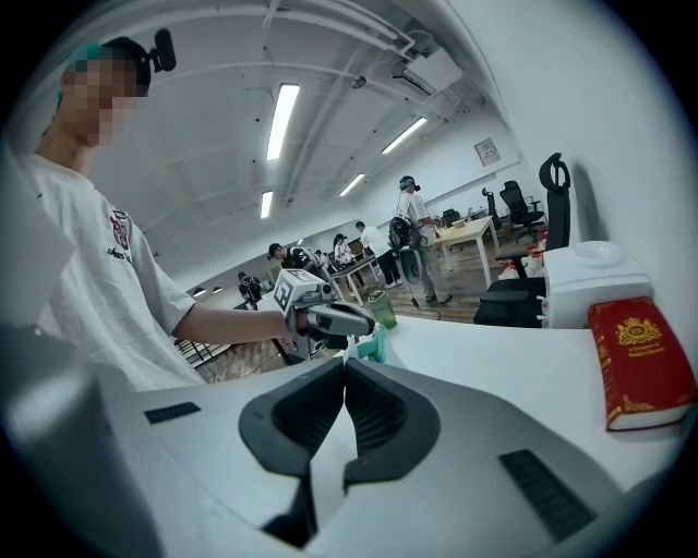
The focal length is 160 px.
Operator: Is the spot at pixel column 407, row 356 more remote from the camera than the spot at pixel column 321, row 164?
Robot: No.
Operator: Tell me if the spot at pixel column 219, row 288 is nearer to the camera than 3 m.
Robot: No.
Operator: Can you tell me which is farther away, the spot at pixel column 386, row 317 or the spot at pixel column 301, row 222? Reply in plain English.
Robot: The spot at pixel column 301, row 222, by depth.
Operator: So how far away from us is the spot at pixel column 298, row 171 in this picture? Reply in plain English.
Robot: The depth is 3.62 m.
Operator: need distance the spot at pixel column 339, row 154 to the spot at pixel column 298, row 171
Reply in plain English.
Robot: ~1.16 m
